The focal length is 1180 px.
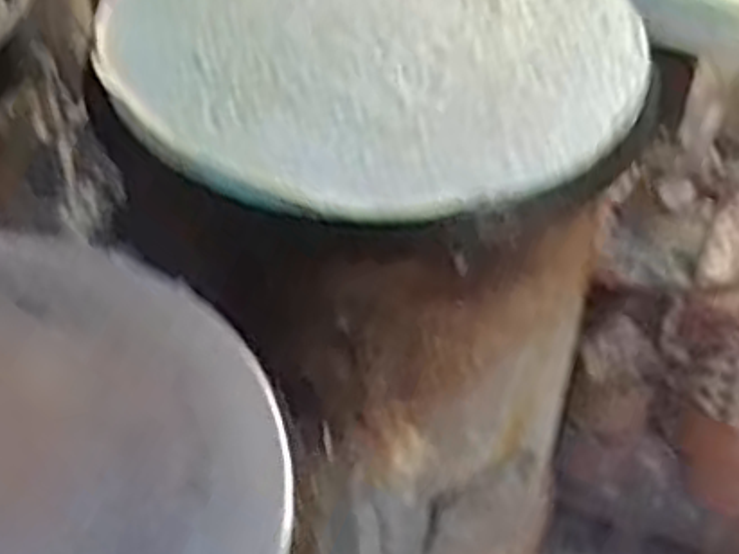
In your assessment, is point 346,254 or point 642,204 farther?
point 642,204

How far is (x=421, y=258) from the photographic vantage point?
0.727 meters

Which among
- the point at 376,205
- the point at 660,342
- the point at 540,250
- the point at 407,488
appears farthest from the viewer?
the point at 660,342

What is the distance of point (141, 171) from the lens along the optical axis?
766 millimetres

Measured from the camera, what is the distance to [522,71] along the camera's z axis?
0.770 m

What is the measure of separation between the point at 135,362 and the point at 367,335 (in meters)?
0.158

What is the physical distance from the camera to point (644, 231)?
1259 millimetres

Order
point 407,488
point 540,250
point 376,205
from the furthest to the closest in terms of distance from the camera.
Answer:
point 407,488
point 540,250
point 376,205

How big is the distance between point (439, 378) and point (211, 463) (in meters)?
0.171

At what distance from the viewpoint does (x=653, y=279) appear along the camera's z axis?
1.214m

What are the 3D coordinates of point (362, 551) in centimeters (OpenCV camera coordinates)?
(-0.6, 22.8, 99.1)

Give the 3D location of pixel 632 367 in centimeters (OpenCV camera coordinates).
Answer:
(26.9, 9.3, 121.6)

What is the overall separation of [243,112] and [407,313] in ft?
0.556

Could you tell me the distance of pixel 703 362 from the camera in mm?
1211

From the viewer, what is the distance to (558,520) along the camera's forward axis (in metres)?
1.345

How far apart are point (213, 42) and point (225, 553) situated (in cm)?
34.0

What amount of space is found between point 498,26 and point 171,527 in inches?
15.69

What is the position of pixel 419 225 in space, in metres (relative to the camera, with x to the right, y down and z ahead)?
(0.030, -0.031, 0.702)

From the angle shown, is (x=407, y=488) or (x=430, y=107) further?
(x=407, y=488)

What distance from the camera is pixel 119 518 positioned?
0.763 metres

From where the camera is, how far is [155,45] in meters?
0.758

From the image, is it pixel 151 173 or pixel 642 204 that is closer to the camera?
pixel 151 173

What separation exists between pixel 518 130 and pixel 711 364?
0.571 meters
